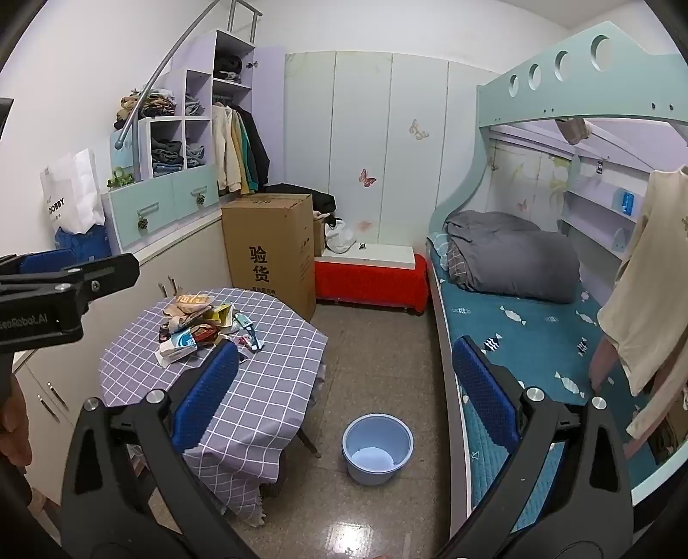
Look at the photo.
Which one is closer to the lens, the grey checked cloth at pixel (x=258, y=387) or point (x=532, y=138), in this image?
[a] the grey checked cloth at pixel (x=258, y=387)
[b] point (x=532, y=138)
[a] the grey checked cloth at pixel (x=258, y=387)
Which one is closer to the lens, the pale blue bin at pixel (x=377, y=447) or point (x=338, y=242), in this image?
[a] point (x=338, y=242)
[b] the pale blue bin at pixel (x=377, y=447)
[b] the pale blue bin at pixel (x=377, y=447)
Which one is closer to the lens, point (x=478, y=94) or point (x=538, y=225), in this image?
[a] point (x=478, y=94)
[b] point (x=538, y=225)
[a] point (x=478, y=94)
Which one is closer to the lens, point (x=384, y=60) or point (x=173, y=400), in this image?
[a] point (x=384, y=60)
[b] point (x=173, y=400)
[b] point (x=173, y=400)
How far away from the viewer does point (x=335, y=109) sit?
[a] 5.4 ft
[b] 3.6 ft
[a] 5.4 ft
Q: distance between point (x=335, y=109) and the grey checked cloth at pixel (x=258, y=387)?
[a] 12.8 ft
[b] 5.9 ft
[b] 5.9 ft
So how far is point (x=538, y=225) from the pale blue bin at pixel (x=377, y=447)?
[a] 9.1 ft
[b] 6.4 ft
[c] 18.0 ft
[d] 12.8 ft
[b] 6.4 ft
